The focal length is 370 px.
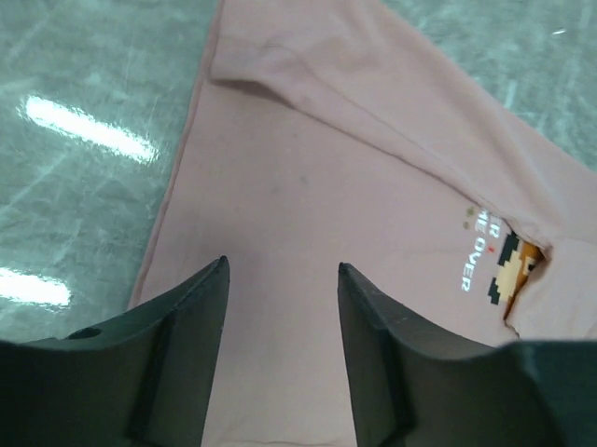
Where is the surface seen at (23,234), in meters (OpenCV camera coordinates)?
(-0.150, 0.005, 0.198)

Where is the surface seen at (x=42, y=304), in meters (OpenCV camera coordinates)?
(-0.145, 0.045, 0.206)

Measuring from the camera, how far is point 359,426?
3.82 inches

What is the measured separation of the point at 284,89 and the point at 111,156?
12.2 cm

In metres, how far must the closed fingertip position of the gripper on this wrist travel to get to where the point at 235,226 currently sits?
0.109

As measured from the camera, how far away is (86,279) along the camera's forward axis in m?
0.215

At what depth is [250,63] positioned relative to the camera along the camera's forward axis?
0.794 feet

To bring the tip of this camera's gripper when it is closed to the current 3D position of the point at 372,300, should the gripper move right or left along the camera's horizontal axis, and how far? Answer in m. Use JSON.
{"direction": "right", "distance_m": 0.027}

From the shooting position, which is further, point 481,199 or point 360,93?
point 481,199

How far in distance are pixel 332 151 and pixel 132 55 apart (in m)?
0.146

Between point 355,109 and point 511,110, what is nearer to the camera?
point 355,109

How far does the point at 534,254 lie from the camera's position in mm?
408

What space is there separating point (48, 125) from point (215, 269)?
0.145m

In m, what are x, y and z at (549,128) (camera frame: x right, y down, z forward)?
(0.280, -0.107, 0.399)

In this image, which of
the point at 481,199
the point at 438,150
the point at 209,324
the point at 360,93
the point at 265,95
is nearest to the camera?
the point at 209,324

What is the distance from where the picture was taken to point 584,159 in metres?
0.437

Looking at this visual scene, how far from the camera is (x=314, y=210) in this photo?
277mm

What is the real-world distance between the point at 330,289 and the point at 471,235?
16.4cm

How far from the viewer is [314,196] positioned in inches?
10.83

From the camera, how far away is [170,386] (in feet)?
0.273

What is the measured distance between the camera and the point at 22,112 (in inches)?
7.56

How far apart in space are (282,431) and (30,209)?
0.236 m

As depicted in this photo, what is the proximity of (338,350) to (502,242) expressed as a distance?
0.214m

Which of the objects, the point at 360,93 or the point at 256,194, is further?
the point at 360,93

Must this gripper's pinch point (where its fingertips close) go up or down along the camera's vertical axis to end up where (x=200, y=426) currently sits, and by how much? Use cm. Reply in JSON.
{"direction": "down", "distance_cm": 4.4}

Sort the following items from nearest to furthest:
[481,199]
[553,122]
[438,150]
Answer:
[438,150] < [481,199] < [553,122]

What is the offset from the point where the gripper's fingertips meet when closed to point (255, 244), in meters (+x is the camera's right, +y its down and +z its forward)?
(-0.024, -0.005, 0.109)
